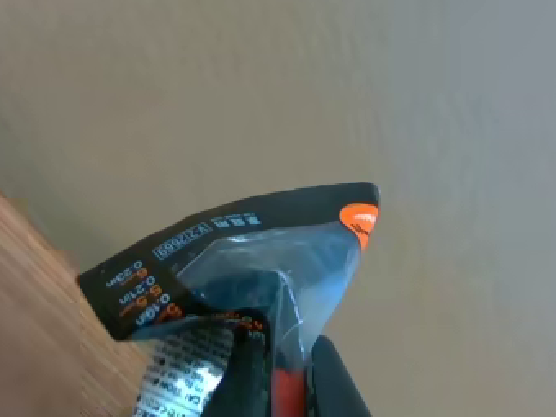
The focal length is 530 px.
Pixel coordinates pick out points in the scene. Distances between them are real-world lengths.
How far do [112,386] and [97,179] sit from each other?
0.297 ft

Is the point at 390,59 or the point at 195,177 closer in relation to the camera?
the point at 390,59

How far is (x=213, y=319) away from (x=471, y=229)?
15.3cm

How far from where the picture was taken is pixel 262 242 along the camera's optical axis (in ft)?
0.335

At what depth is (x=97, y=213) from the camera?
25.0 cm

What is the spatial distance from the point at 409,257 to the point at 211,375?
0.500 feet

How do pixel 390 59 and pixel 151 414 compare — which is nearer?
pixel 151 414

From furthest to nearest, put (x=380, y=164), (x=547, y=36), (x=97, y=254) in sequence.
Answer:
(x=97, y=254), (x=380, y=164), (x=547, y=36)

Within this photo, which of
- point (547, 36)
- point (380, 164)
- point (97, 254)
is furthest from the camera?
point (97, 254)

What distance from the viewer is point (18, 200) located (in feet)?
0.759

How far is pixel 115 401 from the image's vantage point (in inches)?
9.00

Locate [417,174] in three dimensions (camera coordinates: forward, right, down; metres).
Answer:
(0.214, 0.057, -0.014)

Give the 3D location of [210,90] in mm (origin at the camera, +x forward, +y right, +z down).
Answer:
(213, -27, -48)

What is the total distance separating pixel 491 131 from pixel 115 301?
157mm

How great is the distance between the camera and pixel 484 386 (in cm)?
26.4

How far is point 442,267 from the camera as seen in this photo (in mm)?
234

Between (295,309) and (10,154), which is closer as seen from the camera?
(295,309)

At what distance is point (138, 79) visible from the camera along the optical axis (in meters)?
0.216

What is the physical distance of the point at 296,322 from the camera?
95 millimetres

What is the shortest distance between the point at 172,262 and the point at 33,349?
0.454 feet

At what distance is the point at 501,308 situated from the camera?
239 millimetres

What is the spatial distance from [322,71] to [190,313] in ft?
0.420

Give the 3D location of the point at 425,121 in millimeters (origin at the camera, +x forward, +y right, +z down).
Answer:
(203, 57, -34)
